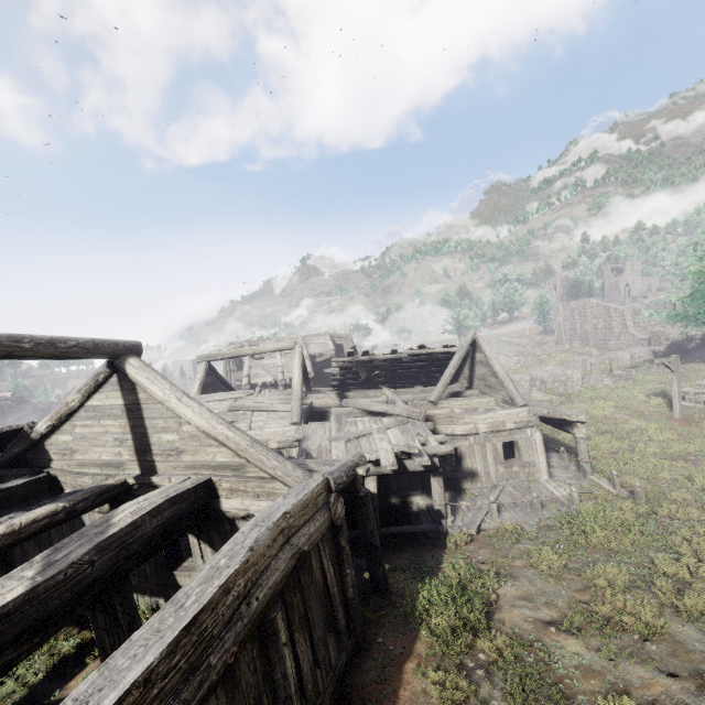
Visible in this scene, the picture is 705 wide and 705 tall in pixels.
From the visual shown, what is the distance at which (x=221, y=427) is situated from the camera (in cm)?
674

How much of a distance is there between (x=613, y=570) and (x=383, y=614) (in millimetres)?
5628

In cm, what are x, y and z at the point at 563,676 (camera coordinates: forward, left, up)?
(579, -346, -532)

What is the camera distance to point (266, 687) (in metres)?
4.09

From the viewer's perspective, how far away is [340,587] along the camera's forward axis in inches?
252

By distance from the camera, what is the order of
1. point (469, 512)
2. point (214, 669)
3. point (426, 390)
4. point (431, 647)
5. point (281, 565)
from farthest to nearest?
point (426, 390) > point (469, 512) > point (431, 647) > point (281, 565) > point (214, 669)

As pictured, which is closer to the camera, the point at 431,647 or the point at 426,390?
the point at 431,647

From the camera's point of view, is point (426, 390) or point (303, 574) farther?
point (426, 390)

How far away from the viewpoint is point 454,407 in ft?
54.6

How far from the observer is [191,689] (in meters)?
3.06

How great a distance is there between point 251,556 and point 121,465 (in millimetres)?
5147

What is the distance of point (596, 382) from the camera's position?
30.7 m

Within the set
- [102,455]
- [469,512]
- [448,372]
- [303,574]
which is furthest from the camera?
[448,372]

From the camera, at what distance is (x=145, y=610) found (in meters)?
7.92

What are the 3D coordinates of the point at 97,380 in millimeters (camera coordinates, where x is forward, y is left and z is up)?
(7676, 5553, -612)

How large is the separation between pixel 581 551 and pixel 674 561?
1.93 meters

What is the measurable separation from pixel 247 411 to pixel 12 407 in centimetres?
3753

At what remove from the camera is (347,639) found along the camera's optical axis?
20.8ft

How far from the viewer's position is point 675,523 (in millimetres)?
10211

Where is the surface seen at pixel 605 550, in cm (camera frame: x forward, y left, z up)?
(941, -675, -528)

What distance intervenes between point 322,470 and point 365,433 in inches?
207

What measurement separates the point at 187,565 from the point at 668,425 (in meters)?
23.3

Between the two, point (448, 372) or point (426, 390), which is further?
point (426, 390)
